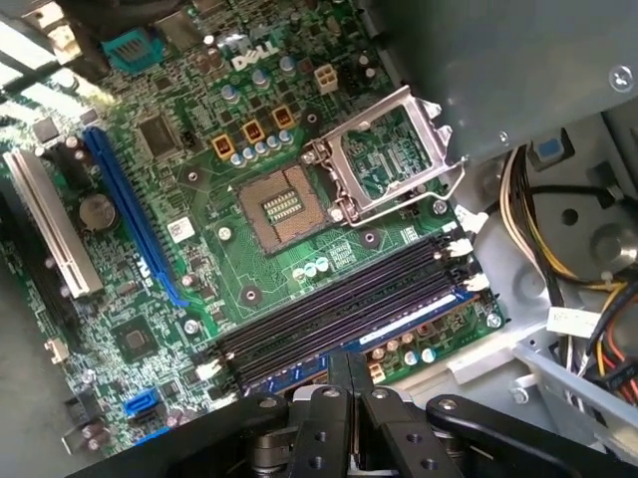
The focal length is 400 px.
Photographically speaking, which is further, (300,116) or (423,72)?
(300,116)

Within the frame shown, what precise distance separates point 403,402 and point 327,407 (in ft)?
0.077

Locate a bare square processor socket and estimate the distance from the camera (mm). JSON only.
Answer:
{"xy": [284, 207], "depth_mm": 222}

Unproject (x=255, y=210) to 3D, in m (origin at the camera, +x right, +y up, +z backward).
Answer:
(-0.036, 0.019, -0.220)

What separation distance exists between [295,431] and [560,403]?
0.175 m

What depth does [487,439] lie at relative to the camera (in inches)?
3.69

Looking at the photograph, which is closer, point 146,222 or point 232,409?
point 232,409

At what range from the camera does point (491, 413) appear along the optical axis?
101 millimetres

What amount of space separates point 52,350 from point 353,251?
181 mm

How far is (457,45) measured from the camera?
0.515ft

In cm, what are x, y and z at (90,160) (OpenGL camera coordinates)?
(-12.9, 4.6, -21.9)

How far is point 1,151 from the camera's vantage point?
0.221 m

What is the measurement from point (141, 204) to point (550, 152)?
0.787 feet

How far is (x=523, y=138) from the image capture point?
144 mm

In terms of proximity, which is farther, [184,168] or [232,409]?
[184,168]

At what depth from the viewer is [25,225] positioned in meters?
0.215

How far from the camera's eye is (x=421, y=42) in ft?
0.609

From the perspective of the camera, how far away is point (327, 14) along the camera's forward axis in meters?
0.219
